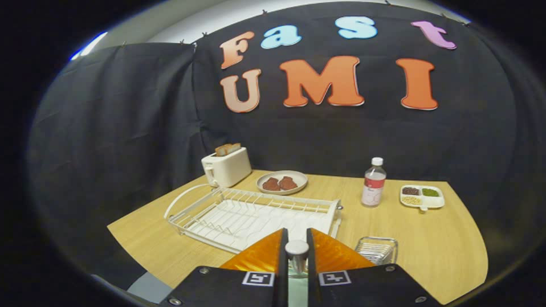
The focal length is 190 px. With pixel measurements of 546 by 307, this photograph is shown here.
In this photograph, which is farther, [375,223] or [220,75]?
[220,75]

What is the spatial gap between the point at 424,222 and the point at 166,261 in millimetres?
697

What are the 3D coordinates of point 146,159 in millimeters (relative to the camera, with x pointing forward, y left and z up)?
(938, 767, -25)

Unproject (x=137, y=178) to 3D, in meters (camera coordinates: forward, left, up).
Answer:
(0.897, 0.826, -0.149)

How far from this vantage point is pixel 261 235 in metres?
0.427

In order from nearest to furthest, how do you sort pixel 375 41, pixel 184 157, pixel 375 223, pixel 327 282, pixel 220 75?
1. pixel 327 282
2. pixel 375 223
3. pixel 375 41
4. pixel 220 75
5. pixel 184 157

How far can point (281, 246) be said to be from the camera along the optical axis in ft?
0.361

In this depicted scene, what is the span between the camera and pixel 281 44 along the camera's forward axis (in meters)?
0.662

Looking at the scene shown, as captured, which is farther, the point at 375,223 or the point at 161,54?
the point at 161,54

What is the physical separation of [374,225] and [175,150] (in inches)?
44.82

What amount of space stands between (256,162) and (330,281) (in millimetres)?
888

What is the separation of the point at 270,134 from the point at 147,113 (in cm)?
74.9

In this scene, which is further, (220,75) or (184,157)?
(184,157)

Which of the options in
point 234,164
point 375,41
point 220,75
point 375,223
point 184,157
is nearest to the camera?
point 375,223

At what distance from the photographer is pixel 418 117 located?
1.642 feet

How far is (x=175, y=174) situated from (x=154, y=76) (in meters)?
0.729

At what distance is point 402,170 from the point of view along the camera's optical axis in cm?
58.6

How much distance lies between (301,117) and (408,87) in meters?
0.439

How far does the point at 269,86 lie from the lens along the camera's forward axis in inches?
30.04

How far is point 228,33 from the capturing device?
0.764 metres

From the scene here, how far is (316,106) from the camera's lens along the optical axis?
0.689 metres

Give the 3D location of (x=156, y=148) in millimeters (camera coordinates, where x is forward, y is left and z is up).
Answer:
(980, 711, 50)

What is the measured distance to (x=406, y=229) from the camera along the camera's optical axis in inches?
13.84
